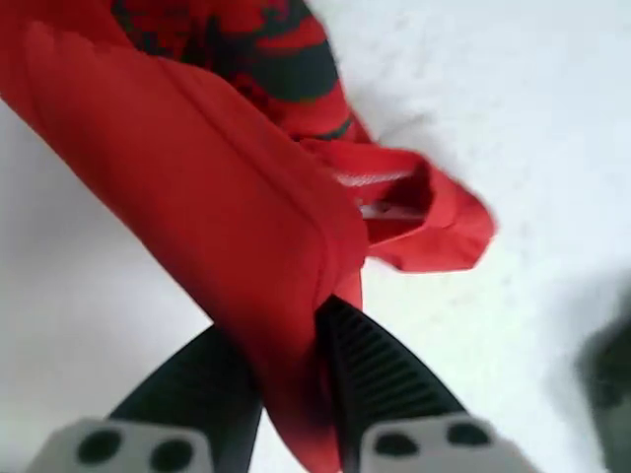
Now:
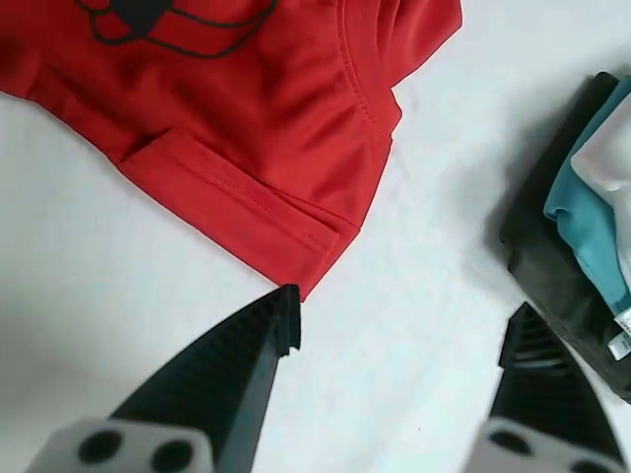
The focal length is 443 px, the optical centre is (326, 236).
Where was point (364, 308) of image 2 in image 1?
hidden
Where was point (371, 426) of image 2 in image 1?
out of view
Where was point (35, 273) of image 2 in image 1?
[104, 222]
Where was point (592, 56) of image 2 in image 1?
out of view
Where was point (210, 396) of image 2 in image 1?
on the gripper
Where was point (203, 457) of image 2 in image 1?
on the gripper
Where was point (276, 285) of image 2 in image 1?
hidden
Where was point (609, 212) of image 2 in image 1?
out of view
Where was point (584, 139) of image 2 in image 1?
out of view
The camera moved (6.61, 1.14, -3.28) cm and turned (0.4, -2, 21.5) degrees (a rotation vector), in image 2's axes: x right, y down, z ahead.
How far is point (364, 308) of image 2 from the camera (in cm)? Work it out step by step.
Match in image 1: hidden, so can't triangulate
Estimated depth ≈ 26.7 cm
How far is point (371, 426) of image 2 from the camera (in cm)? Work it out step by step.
Match in image 1: out of view, so can't triangulate
Estimated depth ≈ 26.9 cm
